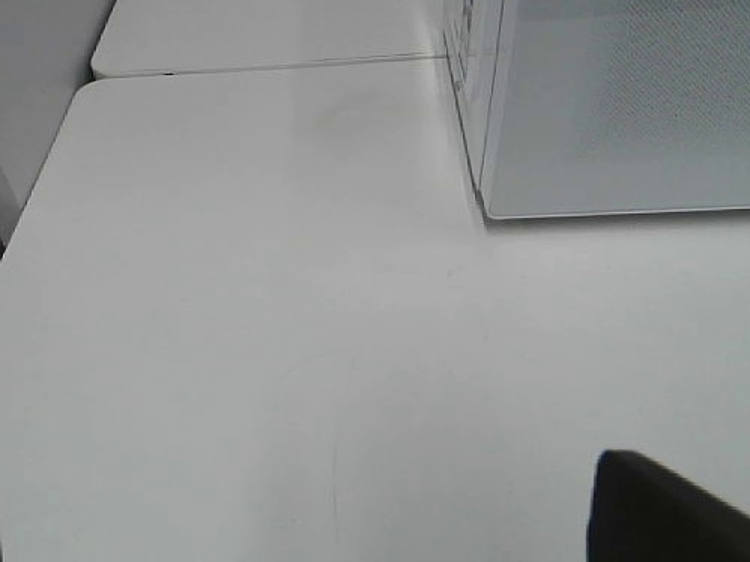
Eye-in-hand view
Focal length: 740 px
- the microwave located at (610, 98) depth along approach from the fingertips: 362 mm.
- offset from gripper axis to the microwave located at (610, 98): Right 201 mm and up 34 mm.
